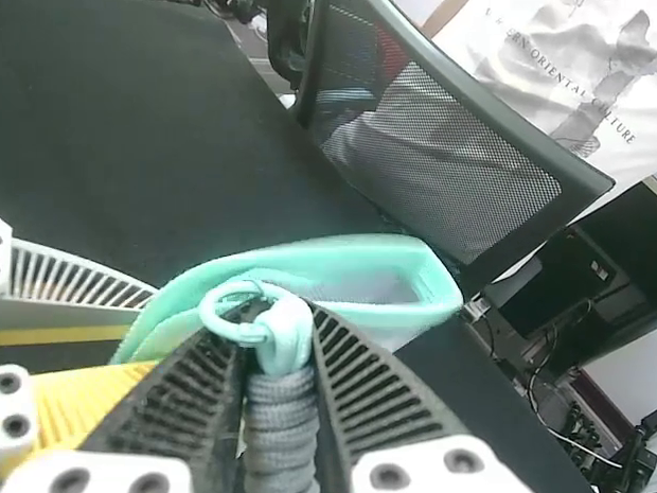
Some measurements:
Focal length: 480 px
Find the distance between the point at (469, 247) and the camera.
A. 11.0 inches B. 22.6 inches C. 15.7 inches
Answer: B
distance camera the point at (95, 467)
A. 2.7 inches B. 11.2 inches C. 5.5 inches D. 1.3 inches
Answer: A
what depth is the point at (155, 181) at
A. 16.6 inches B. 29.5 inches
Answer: A
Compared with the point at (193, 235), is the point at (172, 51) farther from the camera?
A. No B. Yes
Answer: B
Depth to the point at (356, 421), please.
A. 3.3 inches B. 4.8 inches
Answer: A
